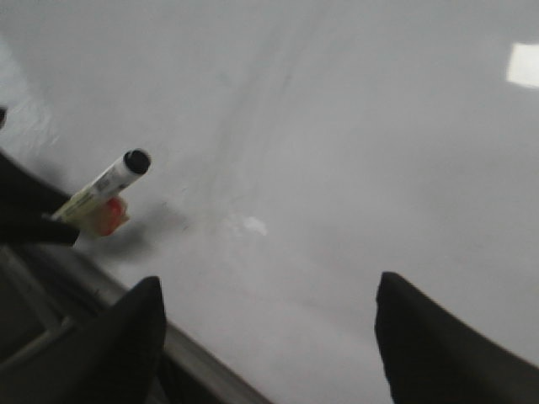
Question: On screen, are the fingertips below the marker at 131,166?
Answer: Yes

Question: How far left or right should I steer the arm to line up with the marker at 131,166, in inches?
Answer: Left by 3.3 in

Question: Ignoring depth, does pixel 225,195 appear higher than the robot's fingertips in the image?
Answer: Yes

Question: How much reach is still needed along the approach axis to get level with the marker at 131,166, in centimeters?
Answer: 14.6 cm

